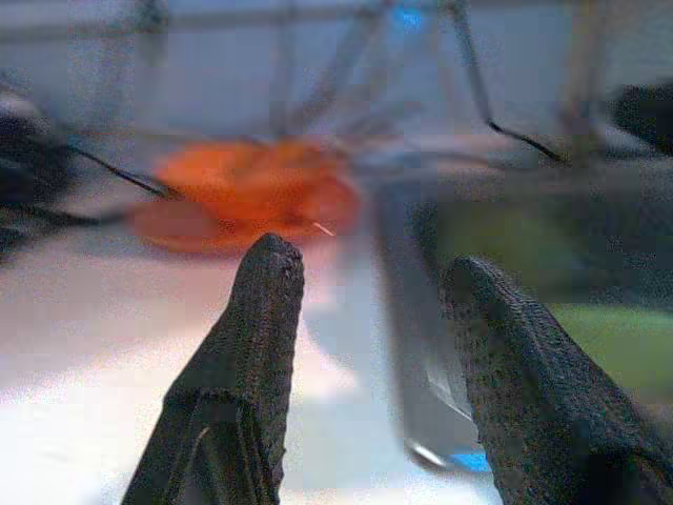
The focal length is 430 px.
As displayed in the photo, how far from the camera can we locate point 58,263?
0.353 metres

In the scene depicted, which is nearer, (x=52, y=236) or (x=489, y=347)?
(x=489, y=347)

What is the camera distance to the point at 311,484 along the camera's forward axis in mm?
166

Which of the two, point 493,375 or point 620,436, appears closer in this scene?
point 620,436

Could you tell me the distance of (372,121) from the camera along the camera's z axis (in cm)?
53.8

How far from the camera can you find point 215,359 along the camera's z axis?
65 millimetres

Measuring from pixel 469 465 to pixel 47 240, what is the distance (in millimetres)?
410

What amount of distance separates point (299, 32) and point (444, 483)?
483mm

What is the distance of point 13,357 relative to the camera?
25.0cm

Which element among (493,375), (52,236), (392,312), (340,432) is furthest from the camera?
(52,236)

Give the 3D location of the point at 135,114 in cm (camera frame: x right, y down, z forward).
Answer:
(-26.2, -18.7, 53.6)

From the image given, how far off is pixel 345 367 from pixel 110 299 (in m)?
0.184

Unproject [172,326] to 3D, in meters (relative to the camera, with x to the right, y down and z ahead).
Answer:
(-0.104, 0.042, 0.264)

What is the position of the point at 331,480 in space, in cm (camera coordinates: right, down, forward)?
(-0.3, 8.7, 16.7)

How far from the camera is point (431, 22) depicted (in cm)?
47.8

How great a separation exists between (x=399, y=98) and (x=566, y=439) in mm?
520

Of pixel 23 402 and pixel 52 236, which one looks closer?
pixel 23 402

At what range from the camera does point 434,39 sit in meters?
0.488

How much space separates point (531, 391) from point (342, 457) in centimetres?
13.1

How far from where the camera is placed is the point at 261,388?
0.063 meters

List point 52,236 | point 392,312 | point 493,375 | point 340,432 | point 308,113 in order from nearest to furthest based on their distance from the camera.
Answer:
point 493,375
point 340,432
point 392,312
point 52,236
point 308,113

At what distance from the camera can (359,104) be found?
0.526 m

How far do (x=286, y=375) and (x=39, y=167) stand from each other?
56.1 centimetres
